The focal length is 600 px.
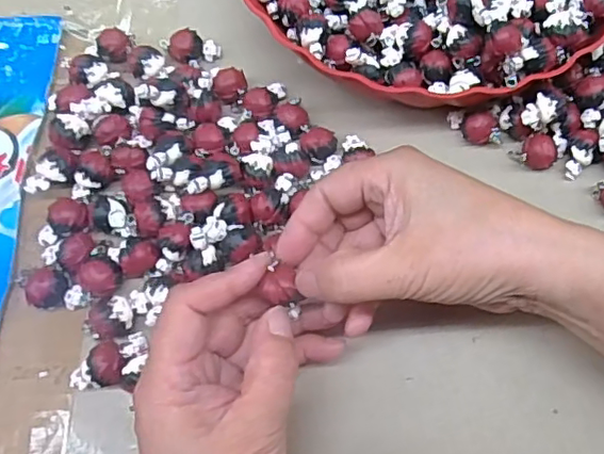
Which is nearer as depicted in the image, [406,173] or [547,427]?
[406,173]

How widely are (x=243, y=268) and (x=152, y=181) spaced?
10.7 centimetres

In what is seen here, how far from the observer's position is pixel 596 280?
226 mm

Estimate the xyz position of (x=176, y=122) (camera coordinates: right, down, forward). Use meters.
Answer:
(-0.069, -0.061, 0.363)

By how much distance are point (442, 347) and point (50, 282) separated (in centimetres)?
20.1

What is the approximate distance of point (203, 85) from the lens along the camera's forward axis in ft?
1.198

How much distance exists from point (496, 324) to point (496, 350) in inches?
0.53

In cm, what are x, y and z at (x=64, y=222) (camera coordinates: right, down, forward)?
(-12.0, -0.3, 34.5)

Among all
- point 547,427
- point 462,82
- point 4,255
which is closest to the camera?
point 547,427

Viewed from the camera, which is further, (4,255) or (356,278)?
(4,255)

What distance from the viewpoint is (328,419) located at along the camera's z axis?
296mm

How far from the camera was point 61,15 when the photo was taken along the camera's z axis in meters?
0.419

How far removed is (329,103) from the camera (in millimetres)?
373

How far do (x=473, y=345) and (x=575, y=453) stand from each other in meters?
0.070

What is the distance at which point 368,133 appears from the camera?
365 mm

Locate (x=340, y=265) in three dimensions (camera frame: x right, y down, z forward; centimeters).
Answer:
(1.7, 1.5, 24.2)

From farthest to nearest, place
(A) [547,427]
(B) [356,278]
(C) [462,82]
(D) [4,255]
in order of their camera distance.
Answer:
1. (D) [4,255]
2. (C) [462,82]
3. (A) [547,427]
4. (B) [356,278]

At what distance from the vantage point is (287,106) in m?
0.352

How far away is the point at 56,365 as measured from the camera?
0.334 meters

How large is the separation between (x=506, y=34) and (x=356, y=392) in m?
0.198

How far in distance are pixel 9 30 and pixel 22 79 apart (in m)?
0.039

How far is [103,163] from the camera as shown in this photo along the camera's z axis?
354 millimetres
